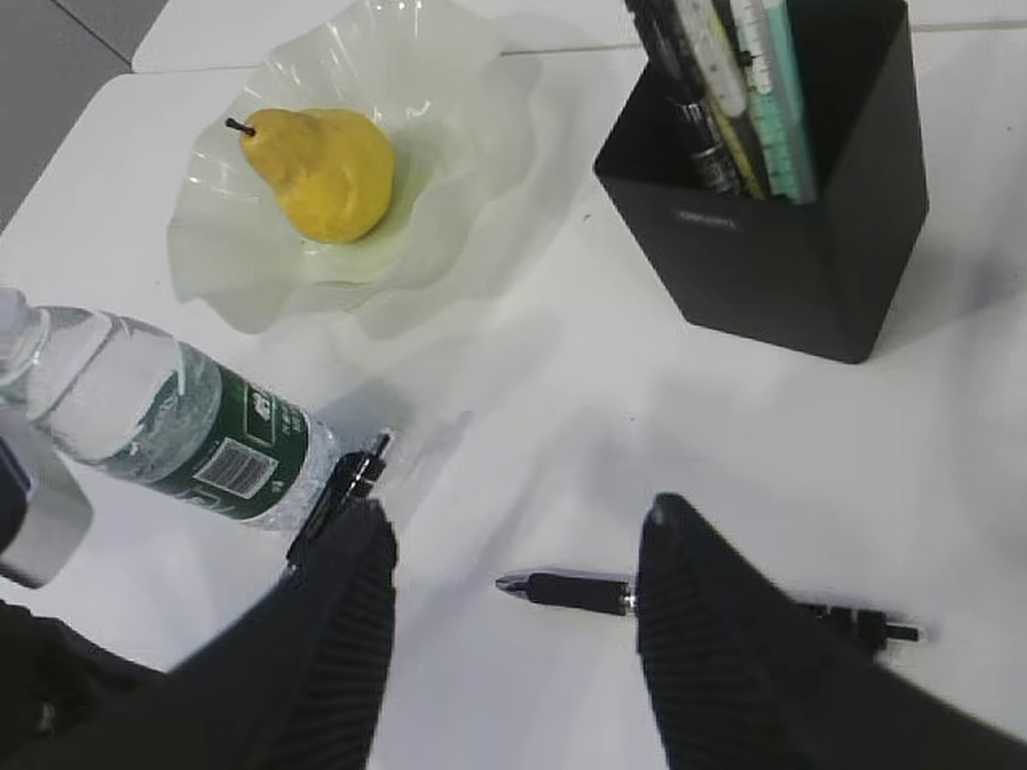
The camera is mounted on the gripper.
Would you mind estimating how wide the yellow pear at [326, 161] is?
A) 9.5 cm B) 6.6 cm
B)
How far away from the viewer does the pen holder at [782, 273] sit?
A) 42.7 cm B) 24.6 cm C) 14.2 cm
B)
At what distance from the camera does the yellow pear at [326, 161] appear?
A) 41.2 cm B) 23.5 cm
A)
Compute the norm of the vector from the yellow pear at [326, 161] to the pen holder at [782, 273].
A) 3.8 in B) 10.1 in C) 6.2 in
B)
